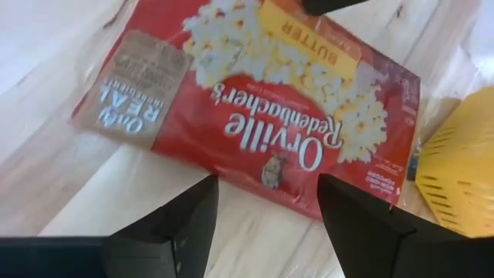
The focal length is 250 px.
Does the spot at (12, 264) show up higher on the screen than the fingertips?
no

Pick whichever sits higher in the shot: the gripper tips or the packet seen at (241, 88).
the packet seen at (241, 88)

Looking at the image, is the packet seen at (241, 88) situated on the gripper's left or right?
left

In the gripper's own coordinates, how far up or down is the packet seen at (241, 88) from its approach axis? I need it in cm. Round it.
up: 4 cm

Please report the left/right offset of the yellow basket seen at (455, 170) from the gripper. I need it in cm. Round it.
right: 9 cm

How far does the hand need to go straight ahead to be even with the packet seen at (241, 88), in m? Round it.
around 0.01 m

